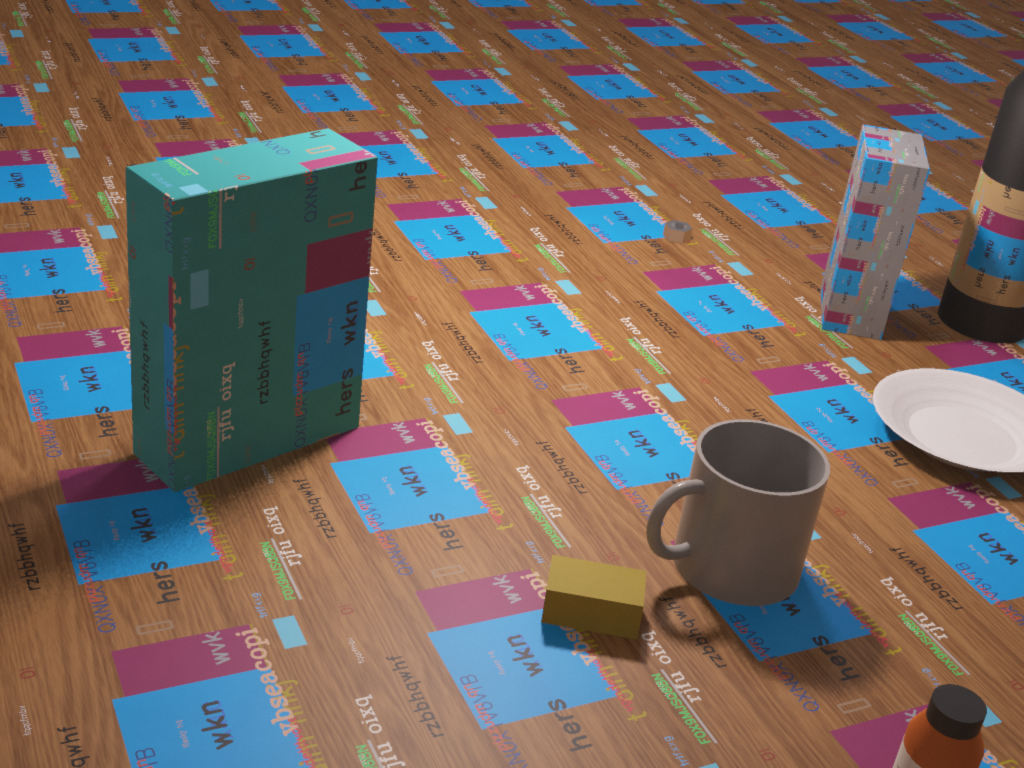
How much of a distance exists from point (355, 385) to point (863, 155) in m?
0.526

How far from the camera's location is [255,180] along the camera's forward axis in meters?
0.923

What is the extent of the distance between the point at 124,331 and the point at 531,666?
50.4 centimetres

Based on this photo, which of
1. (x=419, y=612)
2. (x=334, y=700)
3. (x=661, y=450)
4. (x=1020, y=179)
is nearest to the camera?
(x=334, y=700)

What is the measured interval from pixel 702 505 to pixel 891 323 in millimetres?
503

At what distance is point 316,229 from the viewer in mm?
976

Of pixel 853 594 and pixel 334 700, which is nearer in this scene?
pixel 334 700

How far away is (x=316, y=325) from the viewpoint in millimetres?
1018

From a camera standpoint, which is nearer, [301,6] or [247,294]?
[247,294]

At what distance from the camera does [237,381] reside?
99.1 centimetres

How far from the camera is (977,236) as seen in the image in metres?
1.324

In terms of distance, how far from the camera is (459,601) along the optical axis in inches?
36.75

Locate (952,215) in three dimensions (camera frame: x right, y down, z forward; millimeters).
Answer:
(512, -196, 1628)

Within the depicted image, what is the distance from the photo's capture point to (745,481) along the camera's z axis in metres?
1.019

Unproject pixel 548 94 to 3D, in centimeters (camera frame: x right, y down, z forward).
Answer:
(4.8, -37.8, 182.8)

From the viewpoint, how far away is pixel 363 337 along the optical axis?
1.057m

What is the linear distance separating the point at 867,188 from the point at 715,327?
0.612 ft
